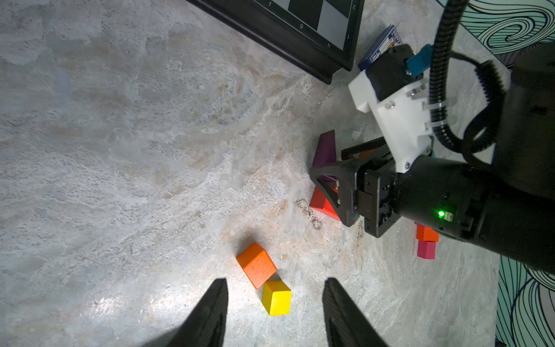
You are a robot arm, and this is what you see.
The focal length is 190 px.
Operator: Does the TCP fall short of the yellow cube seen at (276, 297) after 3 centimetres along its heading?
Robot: Yes.
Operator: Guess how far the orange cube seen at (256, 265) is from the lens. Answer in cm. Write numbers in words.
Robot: Twenty centimetres.
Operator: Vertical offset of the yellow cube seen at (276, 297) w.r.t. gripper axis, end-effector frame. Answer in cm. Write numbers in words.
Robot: Twelve centimetres down.
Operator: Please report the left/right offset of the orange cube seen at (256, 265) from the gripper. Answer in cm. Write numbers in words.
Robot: Two centimetres left.
